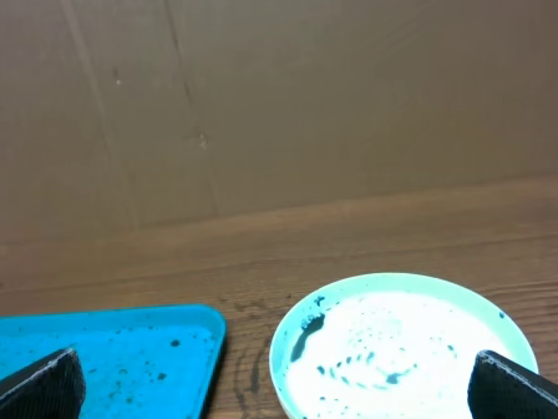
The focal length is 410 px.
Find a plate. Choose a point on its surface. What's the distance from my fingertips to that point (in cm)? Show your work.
Where the fingertips would meet: pixel (273, 371), depth ~ 9.5 cm
Plate: pixel (379, 341), depth ~ 32.8 cm
Forward = object depth - fingertip depth = 32.8 - 9.5 = 23.3 cm
Right of the fingertips ~ 8.6 cm
Down from the fingertips ~ 6.1 cm
Total distance = sqrt(forward**2 + right**2 + down**2) = sqrt(23.3**2 + 8.6**2 + 6.1**2) = 25.6 cm
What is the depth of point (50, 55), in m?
0.57
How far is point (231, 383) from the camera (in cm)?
33.3
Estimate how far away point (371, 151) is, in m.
0.59
